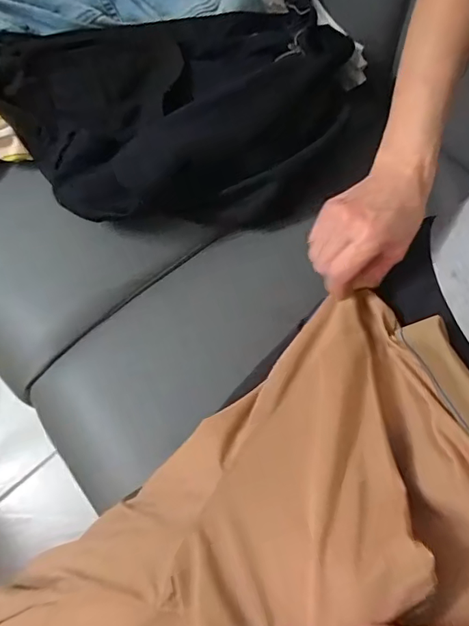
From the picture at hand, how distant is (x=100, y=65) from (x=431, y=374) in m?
0.486

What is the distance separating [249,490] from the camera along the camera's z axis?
366mm

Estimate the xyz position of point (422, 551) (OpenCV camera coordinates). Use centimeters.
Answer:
(11.8, 14.9, 30.4)

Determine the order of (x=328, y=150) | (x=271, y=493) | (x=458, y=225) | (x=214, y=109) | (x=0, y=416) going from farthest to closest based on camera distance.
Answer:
(x=0, y=416)
(x=328, y=150)
(x=214, y=109)
(x=458, y=225)
(x=271, y=493)

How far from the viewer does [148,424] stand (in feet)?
2.072

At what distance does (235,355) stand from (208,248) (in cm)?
15.3

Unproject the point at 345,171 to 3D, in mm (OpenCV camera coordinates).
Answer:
(134, -171, 569)

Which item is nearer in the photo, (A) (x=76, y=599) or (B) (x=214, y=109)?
(A) (x=76, y=599)

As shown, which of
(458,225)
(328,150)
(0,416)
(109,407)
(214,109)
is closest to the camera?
(458,225)

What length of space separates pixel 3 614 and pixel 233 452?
270 millimetres

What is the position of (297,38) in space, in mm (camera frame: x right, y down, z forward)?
(69, -297, 507)

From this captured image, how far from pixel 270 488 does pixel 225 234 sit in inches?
12.52

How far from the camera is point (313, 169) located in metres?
0.553

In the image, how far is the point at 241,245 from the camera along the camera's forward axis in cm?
59.2

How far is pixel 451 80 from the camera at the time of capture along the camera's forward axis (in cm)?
38.3

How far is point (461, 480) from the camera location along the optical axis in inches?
12.97

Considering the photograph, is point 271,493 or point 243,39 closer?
point 271,493

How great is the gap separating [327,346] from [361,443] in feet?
0.258

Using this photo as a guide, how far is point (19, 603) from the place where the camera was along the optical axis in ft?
1.439

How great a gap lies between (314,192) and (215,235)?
0.424 ft

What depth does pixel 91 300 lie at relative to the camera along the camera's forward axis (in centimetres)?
58.4

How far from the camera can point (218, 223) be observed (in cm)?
57.2
